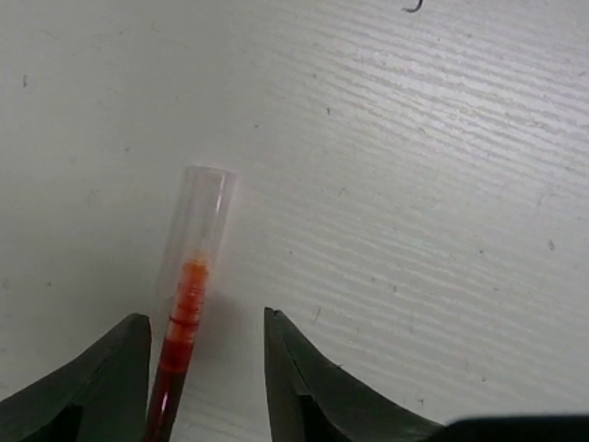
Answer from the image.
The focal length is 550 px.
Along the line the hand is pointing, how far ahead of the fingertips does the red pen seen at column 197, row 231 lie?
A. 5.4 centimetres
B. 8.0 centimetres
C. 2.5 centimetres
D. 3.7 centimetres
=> D.
